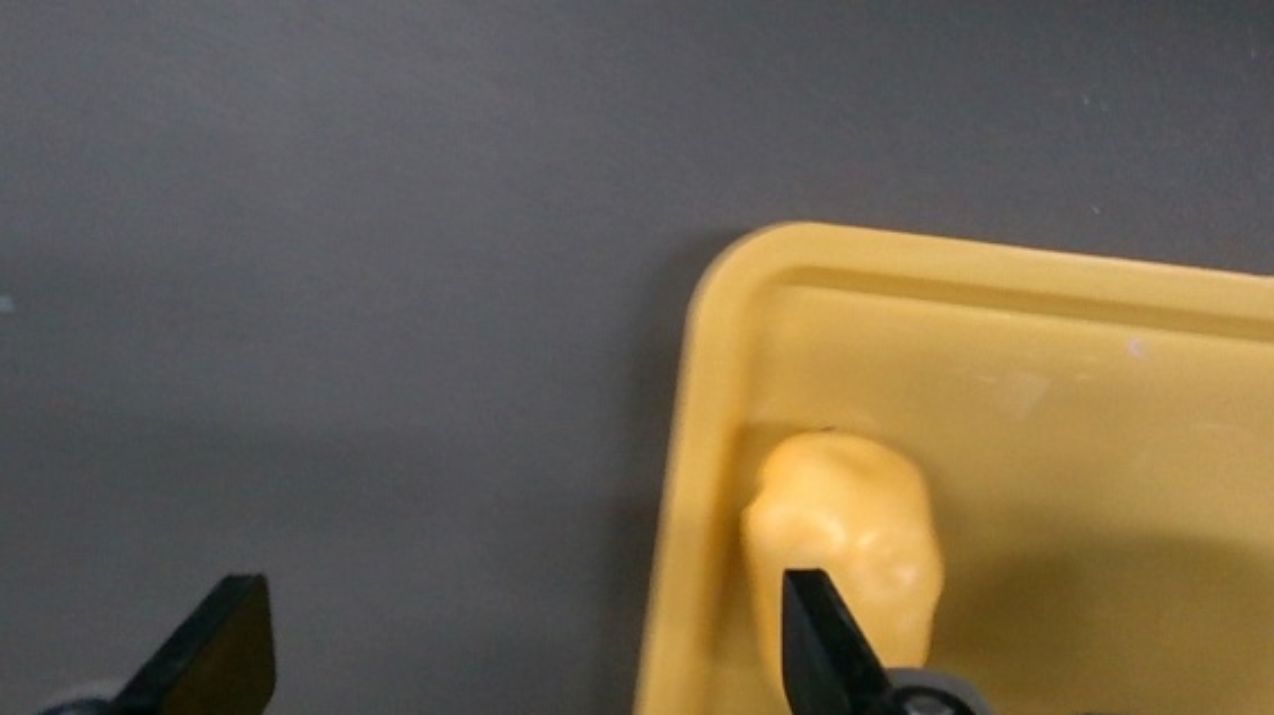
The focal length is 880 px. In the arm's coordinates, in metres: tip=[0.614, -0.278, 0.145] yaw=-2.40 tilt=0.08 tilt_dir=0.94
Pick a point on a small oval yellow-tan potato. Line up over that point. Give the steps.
Small oval yellow-tan potato: at (839, 504)
Spot straight below the gripper: (588, 422)
Error right in the picture: about 0.084 m
Error up in the picture: about -0.019 m
Picture right, in the arm's axes = (cos(yaw), sin(yaw)) = (cos(-2.40), sin(-2.40)) = (-0.737, -0.675)
Picture up, in the arm's axes = (-sin(yaw), cos(yaw)) = (0.675, -0.737)
Move = error right * picture right + error up * picture up = 0.084 * (-0.737, -0.675) + (-0.019) * (0.675, -0.737) = (-0.075, -0.043) m
Goal = tip + move = (0.614, -0.278) + (-0.075, -0.043) = (0.539, -0.321) m
Length of the move = sqrt((-0.075)^2 + (-0.043)^2) = 0.086 m
Lined up before the move (within 0.02 m)? 0.086 >= 0.02, so no
